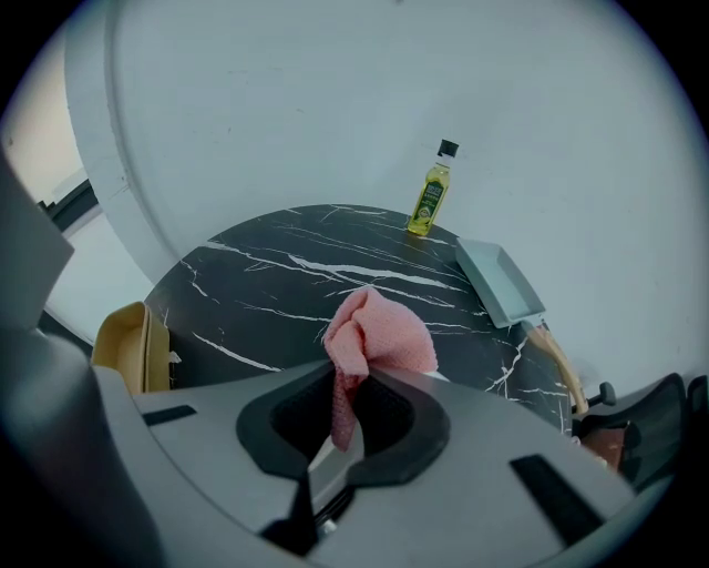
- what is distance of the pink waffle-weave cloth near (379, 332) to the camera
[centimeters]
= 9.9
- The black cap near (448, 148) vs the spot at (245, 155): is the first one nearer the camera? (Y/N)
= Y
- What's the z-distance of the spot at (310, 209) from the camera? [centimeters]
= 39.6
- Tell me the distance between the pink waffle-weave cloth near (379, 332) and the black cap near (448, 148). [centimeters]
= 35.2
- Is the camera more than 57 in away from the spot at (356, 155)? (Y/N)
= N
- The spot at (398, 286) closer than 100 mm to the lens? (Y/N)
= N
